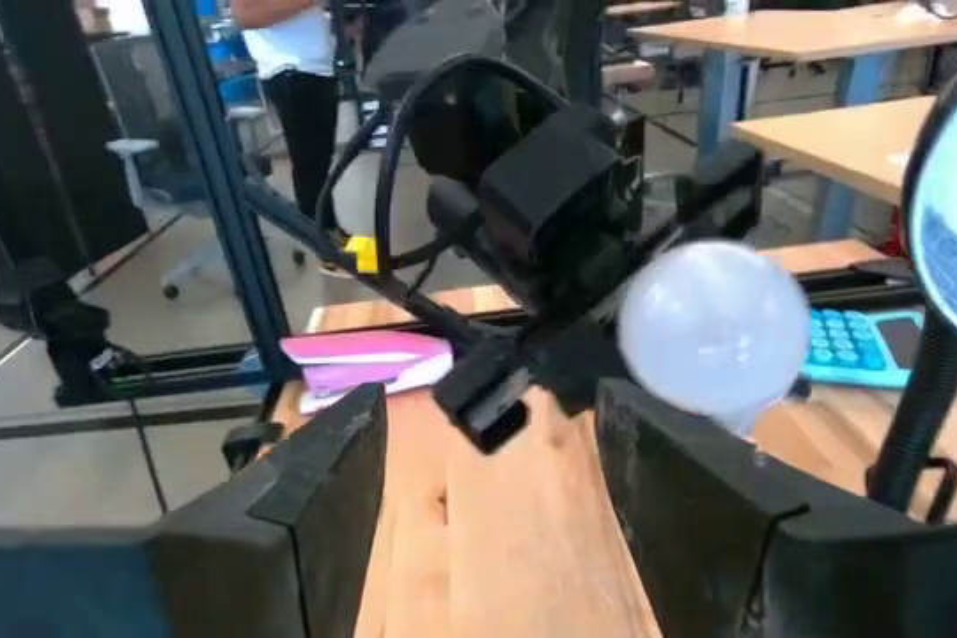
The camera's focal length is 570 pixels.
For the next grasp on the bulb, shift left or shift right? Tell me briefly.
Right.
How far should I advance the hand so its fingertips are level with the bulb? Tell me briefly.
Roughly 0.085 m.
